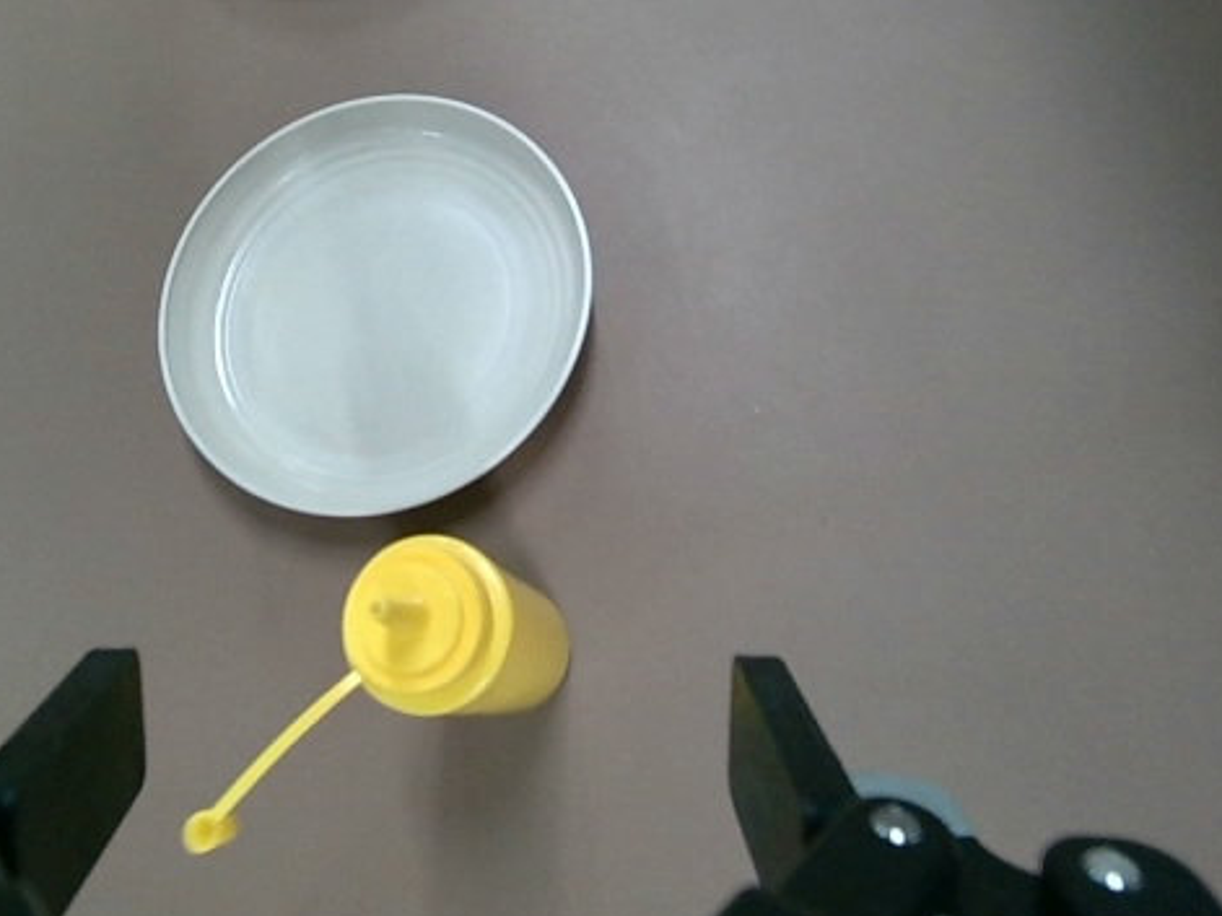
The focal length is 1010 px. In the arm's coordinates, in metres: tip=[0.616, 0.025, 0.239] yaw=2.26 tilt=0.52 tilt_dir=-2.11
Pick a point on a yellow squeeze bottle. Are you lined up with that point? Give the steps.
Yellow squeeze bottle: at (450, 634)
Where the gripper would land: (605, 691)
Offset right in the picture ≈ -0.023 m
Offset up in the picture ≈ 0.013 m
Picture right, in the arm's axes = (cos(yaw), sin(yaw)) = (cos(2.26), sin(2.26)) = (-0.636, 0.772)
Picture up, in the arm's axes = (-sin(yaw), cos(yaw)) = (-0.772, -0.636)
Move = offset right · picture right + offset up · picture up = -0.023 · (-0.636, 0.772) + 0.013 · (-0.772, -0.636) = (0.005, -0.026) m
Goal = tip + move = (0.616, 0.025) + (0.005, -0.026) = (0.621, -0.001) m
Length of the move = √(0.005² + (-0.026)²) = 0.026 m
Lined up (within 0.02 m)? 0.026 ≥ 0.02, so no
